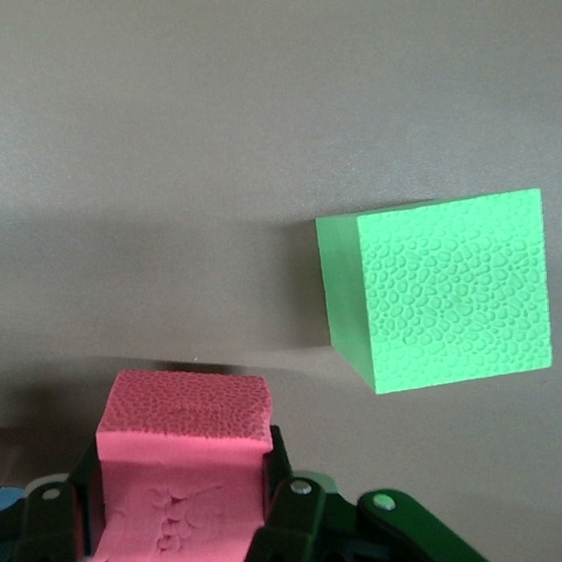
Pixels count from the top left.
| the green block at (437, 286) physical width | 80 mm |
| the green block at (437, 286) depth value | 147 mm |
| the green block at (437, 286) to the pink block at (184, 438) dist | 94 mm |
